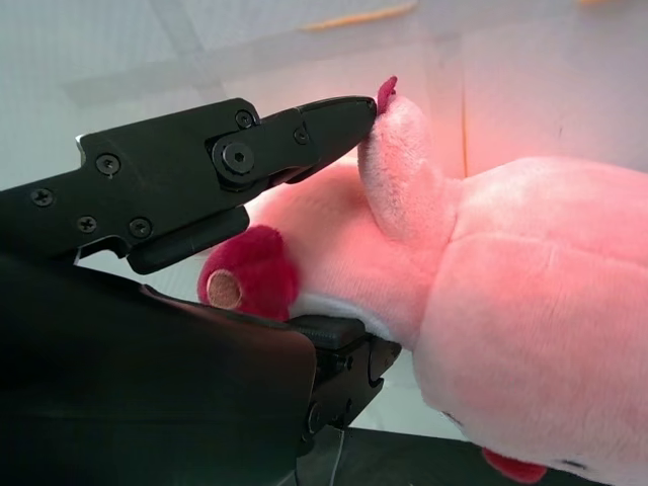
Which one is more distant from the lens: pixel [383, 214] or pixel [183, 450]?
pixel [383, 214]
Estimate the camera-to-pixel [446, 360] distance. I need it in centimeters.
10.5
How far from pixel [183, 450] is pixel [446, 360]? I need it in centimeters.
6.8
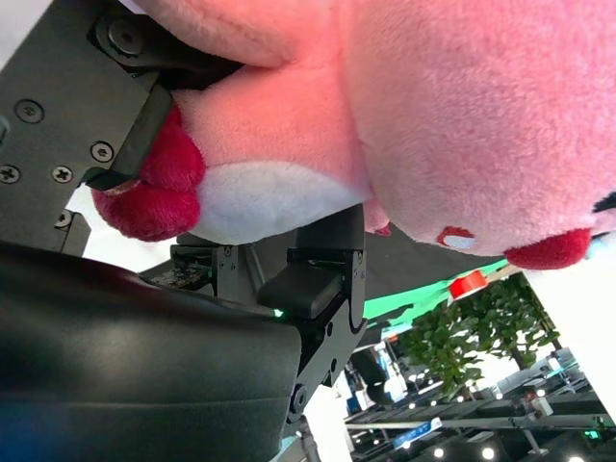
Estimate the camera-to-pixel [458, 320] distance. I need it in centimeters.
335.5
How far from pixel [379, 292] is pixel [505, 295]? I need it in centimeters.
279.3
